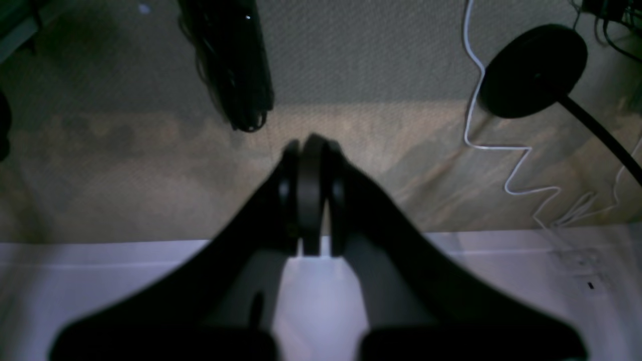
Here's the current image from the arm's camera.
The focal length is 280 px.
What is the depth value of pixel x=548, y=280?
The depth is 0.541 m.
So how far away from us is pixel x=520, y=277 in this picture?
Roughly 0.543 m from the viewpoint.
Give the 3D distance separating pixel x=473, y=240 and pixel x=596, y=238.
~0.278 m
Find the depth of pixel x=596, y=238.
Somewhere near 0.587 m.
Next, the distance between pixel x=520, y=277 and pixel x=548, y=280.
It's about 0.055 m.
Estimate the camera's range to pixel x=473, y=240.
Depth: 0.571 m.
